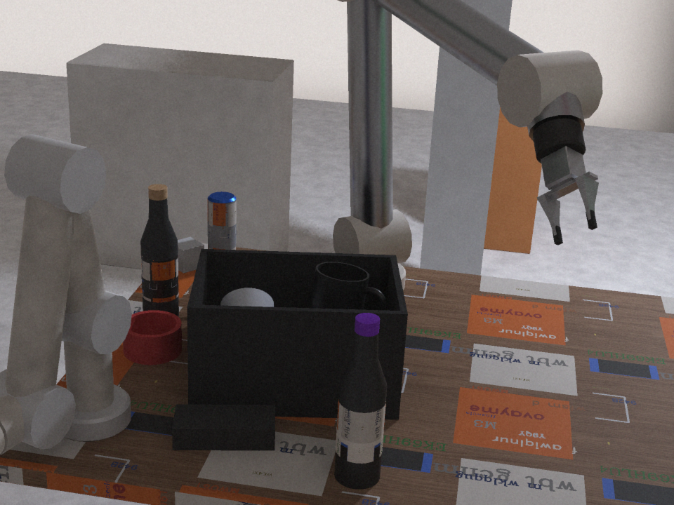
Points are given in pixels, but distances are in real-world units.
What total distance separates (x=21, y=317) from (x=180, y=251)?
2.053ft

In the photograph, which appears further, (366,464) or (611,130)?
(611,130)

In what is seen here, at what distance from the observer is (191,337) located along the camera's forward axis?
4.537ft

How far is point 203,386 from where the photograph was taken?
141.4 cm

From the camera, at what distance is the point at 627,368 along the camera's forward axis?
5.294 ft

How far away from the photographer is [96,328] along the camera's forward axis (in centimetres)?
129.2

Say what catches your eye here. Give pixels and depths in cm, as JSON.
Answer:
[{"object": "can", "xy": [222, 221], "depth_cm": 185.5}]

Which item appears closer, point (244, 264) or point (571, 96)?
point (571, 96)

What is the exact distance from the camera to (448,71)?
3072mm

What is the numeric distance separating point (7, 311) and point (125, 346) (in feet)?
6.532

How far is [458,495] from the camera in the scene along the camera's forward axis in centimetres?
129.0

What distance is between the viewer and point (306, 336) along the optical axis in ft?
4.550

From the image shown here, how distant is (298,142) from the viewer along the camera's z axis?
5282mm

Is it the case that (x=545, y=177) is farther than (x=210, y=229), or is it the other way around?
(x=210, y=229)

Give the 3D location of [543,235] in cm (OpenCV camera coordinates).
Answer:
(86.9, -7.2, 425.1)

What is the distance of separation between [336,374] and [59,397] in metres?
0.376

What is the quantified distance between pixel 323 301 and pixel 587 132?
4.553 meters

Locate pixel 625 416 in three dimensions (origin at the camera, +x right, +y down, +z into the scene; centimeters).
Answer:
(42.4, 24.1, 148.3)
